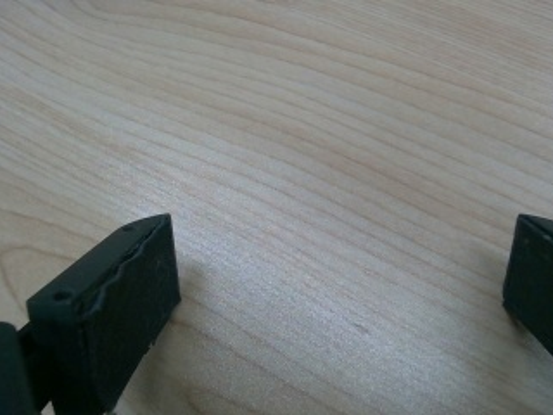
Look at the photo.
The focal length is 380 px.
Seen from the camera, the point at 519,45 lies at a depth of 13.4 centimetres.
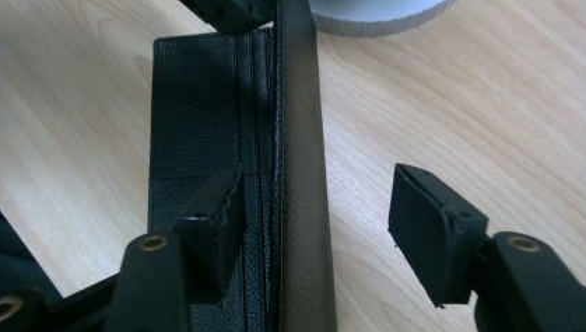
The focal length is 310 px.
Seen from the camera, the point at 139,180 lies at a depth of 18.8 centimetres.
